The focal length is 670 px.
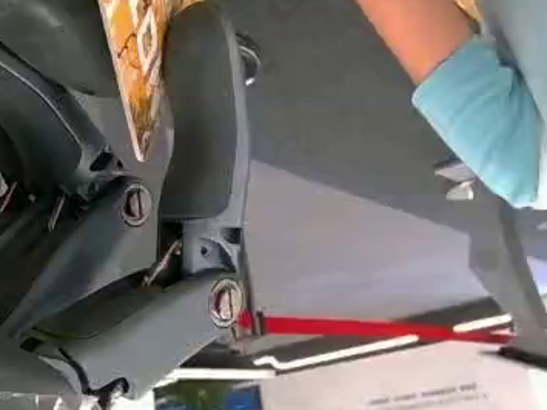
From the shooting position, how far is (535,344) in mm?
3299

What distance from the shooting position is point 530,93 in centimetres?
64.9

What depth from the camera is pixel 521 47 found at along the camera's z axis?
64.8cm

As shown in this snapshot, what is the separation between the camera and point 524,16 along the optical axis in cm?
64.4

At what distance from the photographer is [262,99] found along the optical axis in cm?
257.4

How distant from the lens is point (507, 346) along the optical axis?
10.732 ft

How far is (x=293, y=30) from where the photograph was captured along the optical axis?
7.190 ft

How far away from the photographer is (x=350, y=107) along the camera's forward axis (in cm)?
277.0
